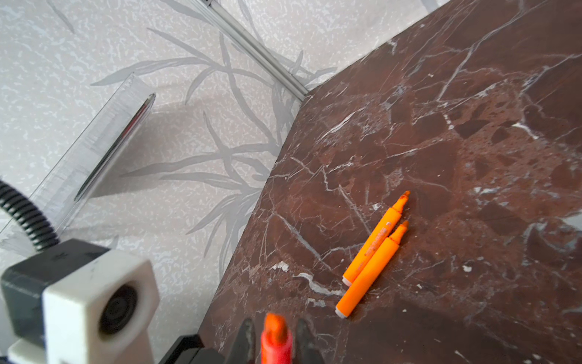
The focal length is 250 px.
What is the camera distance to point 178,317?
22.94 inches

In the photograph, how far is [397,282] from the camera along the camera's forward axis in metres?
0.263

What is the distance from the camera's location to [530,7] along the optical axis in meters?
0.313

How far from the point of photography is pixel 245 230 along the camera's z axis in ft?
2.008

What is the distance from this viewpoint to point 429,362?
0.209m

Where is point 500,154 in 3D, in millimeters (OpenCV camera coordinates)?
(196, -24, 253)

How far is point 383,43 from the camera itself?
544 millimetres

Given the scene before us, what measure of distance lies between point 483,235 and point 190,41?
0.714m

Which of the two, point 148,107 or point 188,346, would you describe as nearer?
point 188,346

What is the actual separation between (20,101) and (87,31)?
0.194 meters

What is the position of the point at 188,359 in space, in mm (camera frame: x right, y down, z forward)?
(-59, 95, 136)

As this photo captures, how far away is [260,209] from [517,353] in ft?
1.593

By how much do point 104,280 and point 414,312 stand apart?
24.8 centimetres

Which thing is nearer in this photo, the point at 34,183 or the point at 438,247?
the point at 438,247

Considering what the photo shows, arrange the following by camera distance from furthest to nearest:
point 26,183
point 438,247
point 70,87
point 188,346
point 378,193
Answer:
1. point 70,87
2. point 26,183
3. point 378,193
4. point 438,247
5. point 188,346

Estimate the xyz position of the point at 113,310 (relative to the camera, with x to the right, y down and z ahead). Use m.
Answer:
(-0.069, 0.047, 0.090)

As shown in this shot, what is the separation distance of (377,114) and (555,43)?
20.1cm

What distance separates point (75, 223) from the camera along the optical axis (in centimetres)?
48.6

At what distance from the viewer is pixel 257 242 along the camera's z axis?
0.536 metres

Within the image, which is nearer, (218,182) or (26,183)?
(26,183)

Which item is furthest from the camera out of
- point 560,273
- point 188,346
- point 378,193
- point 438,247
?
point 378,193

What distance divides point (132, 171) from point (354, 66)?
0.563 meters

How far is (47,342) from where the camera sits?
78 mm
